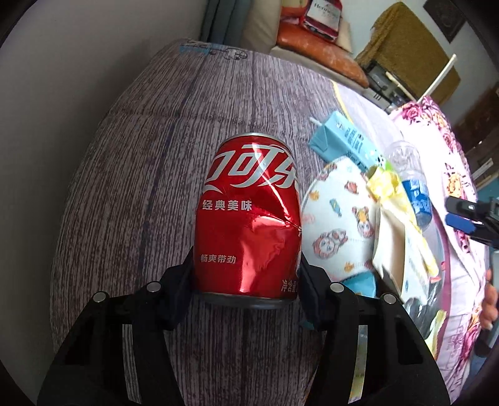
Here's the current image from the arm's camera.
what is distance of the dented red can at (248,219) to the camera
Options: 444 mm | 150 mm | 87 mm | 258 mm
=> 87 mm
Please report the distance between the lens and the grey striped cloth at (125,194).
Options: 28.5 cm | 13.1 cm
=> 13.1 cm
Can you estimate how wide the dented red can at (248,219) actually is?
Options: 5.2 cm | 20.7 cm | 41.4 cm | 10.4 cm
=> 5.2 cm
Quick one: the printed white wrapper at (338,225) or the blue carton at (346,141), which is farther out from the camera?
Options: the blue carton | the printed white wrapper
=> the blue carton
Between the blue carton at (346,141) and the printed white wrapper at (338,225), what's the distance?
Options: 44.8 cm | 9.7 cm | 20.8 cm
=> 9.7 cm
